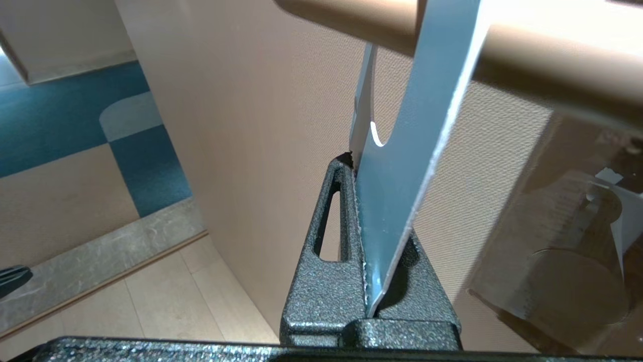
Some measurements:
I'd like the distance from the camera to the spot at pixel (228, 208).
It's 70 cm away.

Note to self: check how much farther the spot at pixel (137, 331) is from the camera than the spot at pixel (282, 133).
By about 71 cm.

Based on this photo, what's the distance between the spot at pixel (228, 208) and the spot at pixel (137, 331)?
65 cm or so.

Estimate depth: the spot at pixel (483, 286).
18 cm or so.

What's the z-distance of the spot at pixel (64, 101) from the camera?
Roughly 198 cm from the viewpoint.

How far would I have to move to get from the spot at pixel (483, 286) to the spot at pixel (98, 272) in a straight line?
Best guess: 130 cm.

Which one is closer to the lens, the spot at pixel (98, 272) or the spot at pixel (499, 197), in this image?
The closer one is the spot at pixel (499, 197).

